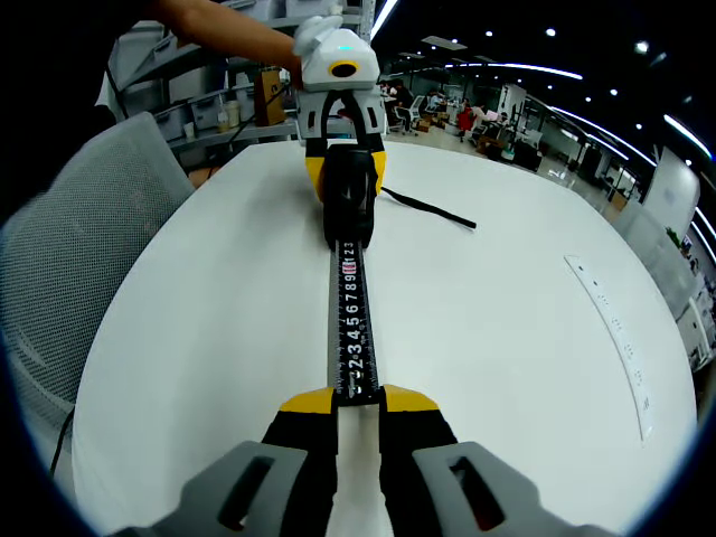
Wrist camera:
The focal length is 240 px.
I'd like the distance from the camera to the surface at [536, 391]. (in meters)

0.131 m or so.

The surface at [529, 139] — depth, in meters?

3.656 m.

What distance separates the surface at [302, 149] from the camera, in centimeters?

The camera is 45.8 cm from the surface at [302, 149].

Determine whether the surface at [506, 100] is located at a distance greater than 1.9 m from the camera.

yep

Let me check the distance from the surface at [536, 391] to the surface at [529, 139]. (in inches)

~234.0 in

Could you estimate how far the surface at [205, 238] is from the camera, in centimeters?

I'd say 22.1 cm.

